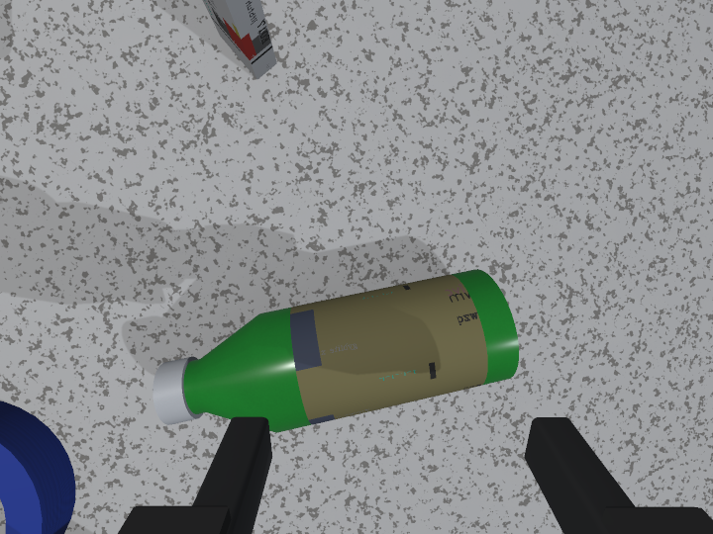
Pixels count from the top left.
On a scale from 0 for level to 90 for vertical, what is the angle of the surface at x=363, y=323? approximately 40 degrees
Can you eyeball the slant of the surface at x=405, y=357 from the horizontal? approximately 4 degrees
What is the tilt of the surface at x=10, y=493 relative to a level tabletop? approximately 0 degrees
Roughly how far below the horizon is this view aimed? approximately 84 degrees
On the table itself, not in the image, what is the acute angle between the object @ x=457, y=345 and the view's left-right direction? approximately 11 degrees
